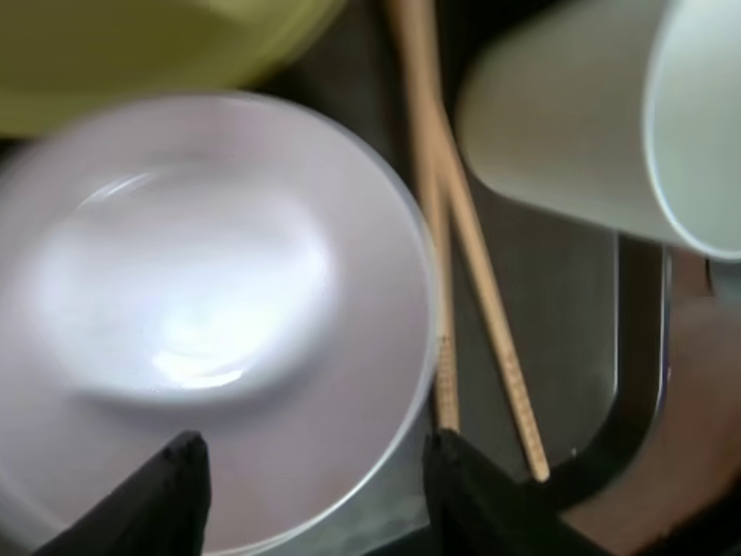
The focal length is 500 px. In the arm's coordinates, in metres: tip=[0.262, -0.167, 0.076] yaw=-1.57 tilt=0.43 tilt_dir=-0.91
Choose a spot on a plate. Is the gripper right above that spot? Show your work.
Plate: at (179, 283)
Spot straight below the gripper: (231, 339)
Offset right in the picture ≈ -0.016 m
Offset up in the picture ≈ 0.019 m
Picture right, in the arm's axes = (cos(yaw), sin(yaw)) = (cos(-1.57), sin(-1.57)) = (0.001, -1.000)
Picture up, in the arm's axes = (-sin(yaw), cos(yaw)) = (1.000, 0.001)
Move = offset right * picture right + offset up * picture up = -0.016 * (0.001, -1.000) + 0.019 * (1.000, 0.001) = (0.019, 0.016) m
Target = tip + move = (0.262, -0.167) + (0.019, 0.016) = (0.281, -0.151) m
Distance to move = sqrt(0.019^2 + 0.016^2) = 0.025 m
Lined up (within 0.02 m)? 0.025 >= 0.02, so no
